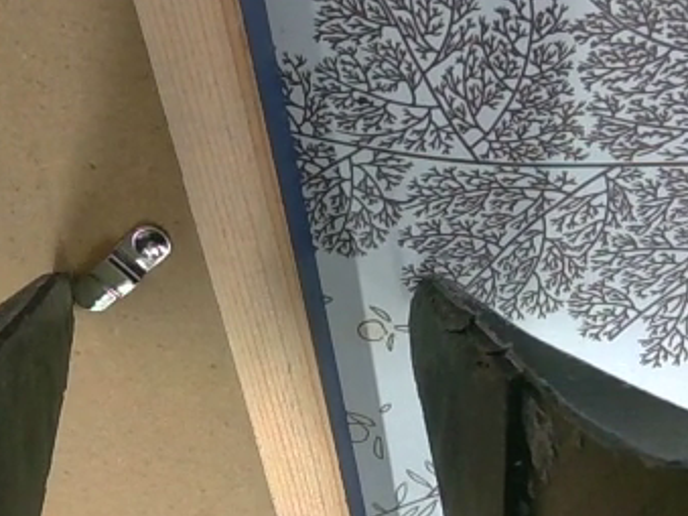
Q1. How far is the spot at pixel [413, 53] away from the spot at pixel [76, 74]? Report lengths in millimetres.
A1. approx. 56 millimetres

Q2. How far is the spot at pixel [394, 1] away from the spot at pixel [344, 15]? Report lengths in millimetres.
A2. approx. 8 millimetres

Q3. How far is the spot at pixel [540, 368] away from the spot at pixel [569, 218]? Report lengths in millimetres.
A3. approx. 51 millimetres

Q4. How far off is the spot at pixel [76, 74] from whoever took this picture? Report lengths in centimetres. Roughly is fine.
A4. approx. 13 centimetres

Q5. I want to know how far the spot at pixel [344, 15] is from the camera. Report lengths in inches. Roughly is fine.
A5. approx. 5 inches

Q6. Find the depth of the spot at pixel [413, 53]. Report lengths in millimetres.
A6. approx. 130 millimetres

